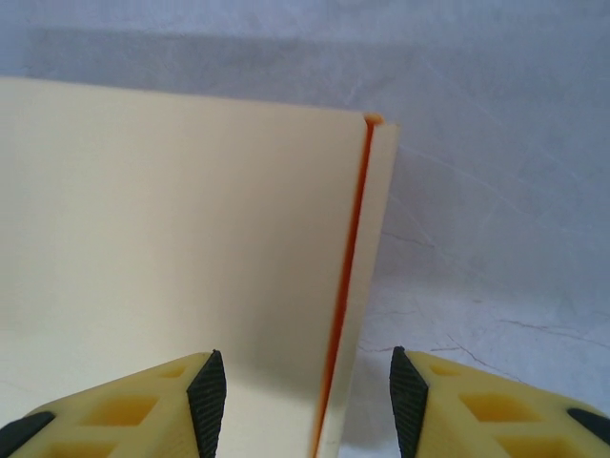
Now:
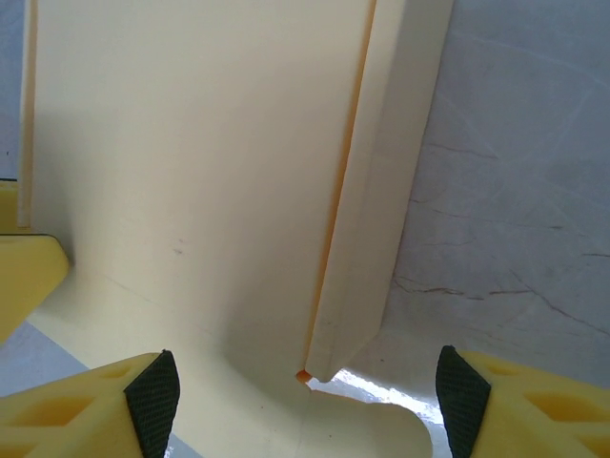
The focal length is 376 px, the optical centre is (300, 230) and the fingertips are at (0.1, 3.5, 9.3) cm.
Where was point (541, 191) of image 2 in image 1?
[466, 274]
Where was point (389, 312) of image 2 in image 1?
[354, 374]
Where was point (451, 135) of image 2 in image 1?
[398, 226]
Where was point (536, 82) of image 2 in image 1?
[460, 192]
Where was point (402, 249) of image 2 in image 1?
[361, 317]
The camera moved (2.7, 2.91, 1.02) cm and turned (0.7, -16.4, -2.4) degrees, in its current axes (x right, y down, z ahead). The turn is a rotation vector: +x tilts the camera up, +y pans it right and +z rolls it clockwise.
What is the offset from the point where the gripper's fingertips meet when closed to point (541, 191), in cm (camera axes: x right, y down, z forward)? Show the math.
In image 1: (466, 274)
Lens distortion: small
Corrected for the turn = (466, 274) rotated by (-0.7, 16.4, 2.4) degrees = (616, 299)
Parallax in y = 299 − 191 = 108 px
Pixels from centre = 299 − 230 = 69 px
Depth = (focal length × move down − pixels from centre × move ahead) / parallax = (376 × 2.91 − 69 × 1.02) / 108 = (1094.16 − 70.38) / 108 = 1023.78 / 108 = 9.5 cm
Right of the camera = (x − centre x) × depth / focal length = (541 − 300) × 9.5 / 376 = 6.1 cm
Down from the camera = (y − centre y) × depth / focal length = (191 − 230) × 9.5 / 376 = -1.0 cm
From the fingertips = (right, down, depth) − fingertips = (6.1, -1.0, 9.5) − (0.1, 3.5, 9.3) = (6.0, -4.5, 0.2) cm
Is that point where the fingertips would close? no
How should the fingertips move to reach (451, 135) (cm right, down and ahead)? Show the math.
In image 1: (398, 226)
Lens distortion: small
Corrected for the turn = (398, 226) rotated by (-0.7, 16.4, 2.4) degrees = (526, 238)
Parallax in y = 238 − 135 = 103 px
Pixels from centre = 238 − 230 = 8 px
Depth = (focal length × move down − pixels from centre × move ahead) / parallax = (376 × 2.91 − 8 × 1.02) / 103 = (1094.16 − 8.16) / 103 = 1086 / 103 = 10.5 cm
Right of the camera = (x − centre x) × depth / focal length = (451 − 300) × 10.5 / 376 = 4.2 cm
Down from the camera = (y − centre y) × depth / focal length = (135 − 230) × 10.5 / 376 = -2.7 cm
From the fingertips = (right, down, depth) − fingertips = (4.2, -2.7, 10.5) − (0.1, 3.5, 9.3) = (4.1, -6.2, 1.2) cm
Is that point where the fingertips would close? no
